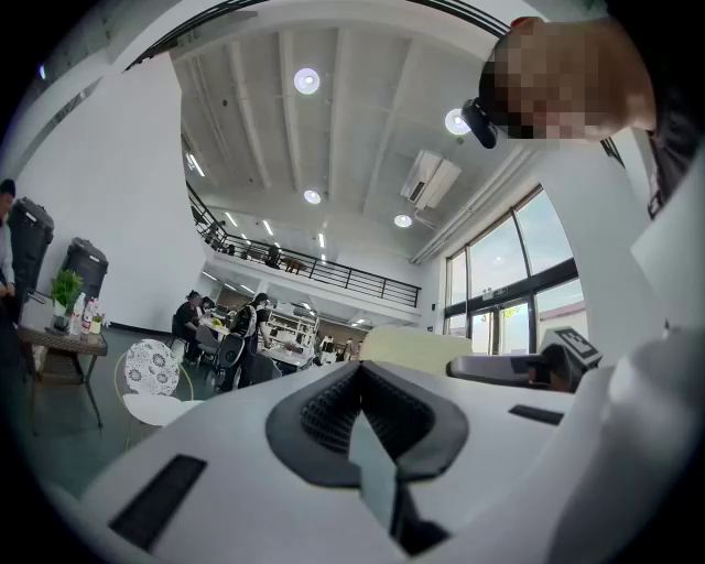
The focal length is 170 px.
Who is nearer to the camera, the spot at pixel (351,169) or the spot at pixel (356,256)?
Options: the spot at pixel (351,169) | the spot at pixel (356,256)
the spot at pixel (351,169)

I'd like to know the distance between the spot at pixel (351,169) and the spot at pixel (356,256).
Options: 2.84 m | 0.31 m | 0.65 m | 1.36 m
2.84 m

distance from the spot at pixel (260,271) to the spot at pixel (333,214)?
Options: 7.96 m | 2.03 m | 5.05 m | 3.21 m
3.21 m

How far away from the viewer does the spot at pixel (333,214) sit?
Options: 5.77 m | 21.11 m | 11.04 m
5.77 m

